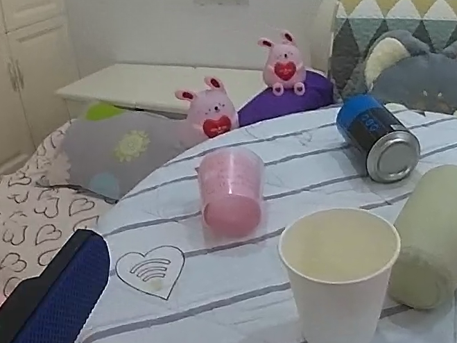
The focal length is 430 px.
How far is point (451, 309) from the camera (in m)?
0.279
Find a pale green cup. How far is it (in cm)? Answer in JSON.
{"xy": [438, 236], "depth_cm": 27.7}
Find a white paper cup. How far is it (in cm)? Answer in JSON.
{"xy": [339, 286], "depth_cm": 21.4}
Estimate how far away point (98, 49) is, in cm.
194.2
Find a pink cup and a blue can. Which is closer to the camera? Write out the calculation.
Pink cup: at (230, 198), depth ≈ 36.5 cm
Blue can: at (377, 139), depth ≈ 43.7 cm
Depths: 36.5 < 43.7
Closer to the camera: pink cup
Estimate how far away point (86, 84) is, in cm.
166.5
